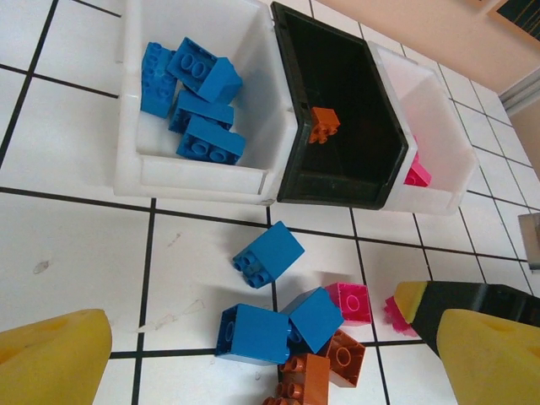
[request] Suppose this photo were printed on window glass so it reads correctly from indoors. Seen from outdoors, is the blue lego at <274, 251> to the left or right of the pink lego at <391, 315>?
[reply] right
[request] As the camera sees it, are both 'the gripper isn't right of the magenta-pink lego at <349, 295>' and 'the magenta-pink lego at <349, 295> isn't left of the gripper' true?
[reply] yes
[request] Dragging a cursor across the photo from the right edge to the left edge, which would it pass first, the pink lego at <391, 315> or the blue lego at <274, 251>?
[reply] the pink lego
